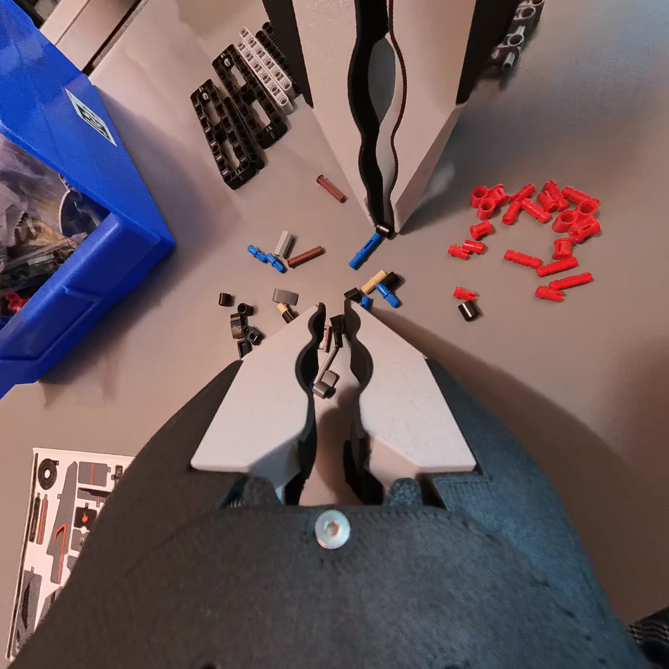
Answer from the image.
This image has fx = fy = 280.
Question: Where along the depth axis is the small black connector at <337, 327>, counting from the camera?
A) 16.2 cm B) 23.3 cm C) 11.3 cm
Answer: A)

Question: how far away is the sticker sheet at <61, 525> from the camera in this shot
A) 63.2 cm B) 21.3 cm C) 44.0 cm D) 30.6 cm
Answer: B)

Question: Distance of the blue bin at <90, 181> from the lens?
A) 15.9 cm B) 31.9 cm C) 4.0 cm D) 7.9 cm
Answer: A)

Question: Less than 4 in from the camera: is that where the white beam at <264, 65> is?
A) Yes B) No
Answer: B)

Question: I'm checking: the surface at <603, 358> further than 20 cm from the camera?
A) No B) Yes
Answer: A)

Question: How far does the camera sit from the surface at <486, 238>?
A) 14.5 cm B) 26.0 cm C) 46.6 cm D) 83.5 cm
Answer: A)

